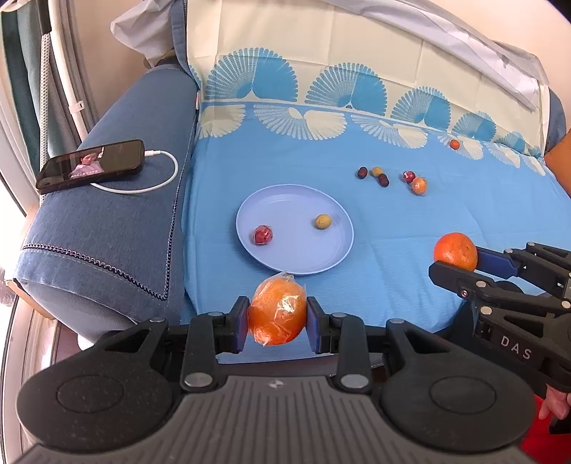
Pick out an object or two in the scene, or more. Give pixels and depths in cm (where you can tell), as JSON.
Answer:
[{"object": "light blue plate", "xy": [321, 250], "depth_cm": 43.8}, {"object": "white charging cable", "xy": [176, 169]}, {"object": "red wrapped fruit", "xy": [263, 235], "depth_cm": 42.4}, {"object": "small yellow-green fruit", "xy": [323, 221], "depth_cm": 45.9}, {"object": "phone", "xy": [92, 164], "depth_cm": 28.2}]

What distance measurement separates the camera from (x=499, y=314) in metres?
0.101

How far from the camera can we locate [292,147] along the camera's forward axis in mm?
635

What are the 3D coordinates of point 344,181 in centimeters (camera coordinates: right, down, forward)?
(14.7, -12.7, 57.1)

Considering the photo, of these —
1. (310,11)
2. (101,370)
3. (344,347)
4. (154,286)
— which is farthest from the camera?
(310,11)

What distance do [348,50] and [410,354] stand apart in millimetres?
822

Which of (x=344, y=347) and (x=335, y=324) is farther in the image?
(x=335, y=324)

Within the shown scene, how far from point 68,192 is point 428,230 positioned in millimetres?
634

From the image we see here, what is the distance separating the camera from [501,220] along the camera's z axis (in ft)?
1.792

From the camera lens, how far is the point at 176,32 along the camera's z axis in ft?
1.723

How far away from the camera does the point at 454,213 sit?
1.770ft

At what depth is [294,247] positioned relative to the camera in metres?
0.440

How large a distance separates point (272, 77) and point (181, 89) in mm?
264

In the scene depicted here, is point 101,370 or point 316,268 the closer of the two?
point 101,370

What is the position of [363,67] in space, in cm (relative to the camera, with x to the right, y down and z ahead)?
(26.0, -52.2, 65.7)

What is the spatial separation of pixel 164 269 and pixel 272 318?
0.809 ft

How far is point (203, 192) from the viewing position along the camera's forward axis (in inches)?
19.51

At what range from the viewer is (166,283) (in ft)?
1.042
